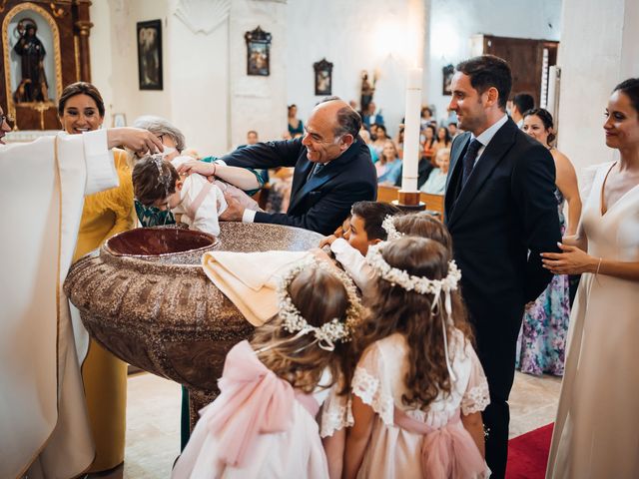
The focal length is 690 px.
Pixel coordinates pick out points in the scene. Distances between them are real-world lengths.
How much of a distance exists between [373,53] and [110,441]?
35.7 feet

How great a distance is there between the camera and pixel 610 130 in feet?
8.00

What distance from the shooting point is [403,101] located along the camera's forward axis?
1318cm

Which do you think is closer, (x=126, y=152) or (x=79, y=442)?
(x=79, y=442)

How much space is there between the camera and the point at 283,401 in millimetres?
1645

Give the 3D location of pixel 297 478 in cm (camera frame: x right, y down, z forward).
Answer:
(-6, 59, 168)

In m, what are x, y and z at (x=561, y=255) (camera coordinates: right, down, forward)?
(0.82, 0.06, 2.33)

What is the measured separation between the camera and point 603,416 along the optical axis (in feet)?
7.96

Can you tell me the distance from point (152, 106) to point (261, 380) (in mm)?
9126

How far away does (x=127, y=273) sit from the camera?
6.61 feet

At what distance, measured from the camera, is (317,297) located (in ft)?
5.54

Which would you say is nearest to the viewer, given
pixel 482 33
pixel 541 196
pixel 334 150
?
pixel 541 196

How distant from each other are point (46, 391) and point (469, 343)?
1470 millimetres

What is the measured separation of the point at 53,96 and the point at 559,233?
8.93m

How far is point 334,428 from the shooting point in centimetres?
178

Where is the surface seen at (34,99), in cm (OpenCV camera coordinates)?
(-397, -196, 957)

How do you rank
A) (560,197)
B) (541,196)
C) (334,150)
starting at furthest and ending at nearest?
(560,197) > (334,150) > (541,196)

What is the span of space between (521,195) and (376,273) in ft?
2.68

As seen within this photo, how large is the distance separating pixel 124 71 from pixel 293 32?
3167 millimetres

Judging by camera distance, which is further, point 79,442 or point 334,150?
point 334,150

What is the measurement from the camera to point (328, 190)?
2.98 meters

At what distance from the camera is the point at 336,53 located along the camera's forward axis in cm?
1244

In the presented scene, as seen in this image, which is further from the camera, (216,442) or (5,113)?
(5,113)
